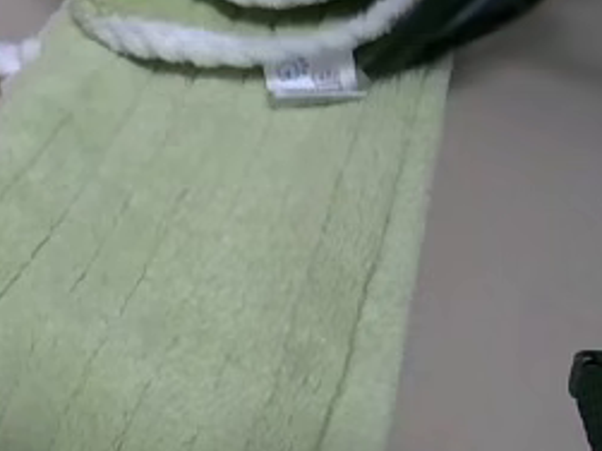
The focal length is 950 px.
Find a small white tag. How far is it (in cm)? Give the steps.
Location: (327, 77)
Edges: (267, 86), (357, 73)
Apparent size = √((357 - 267)² + (86 - 73)²) = 91 px
Actual size ≈ 2.4 cm
Depth = focal length · actual size / apparent size = 950 · 2.4 / 91 = 25.1 cm
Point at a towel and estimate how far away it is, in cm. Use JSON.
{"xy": [161, 262], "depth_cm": 21.4}
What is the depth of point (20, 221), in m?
0.217
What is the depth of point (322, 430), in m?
0.184
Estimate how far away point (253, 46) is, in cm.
25.2
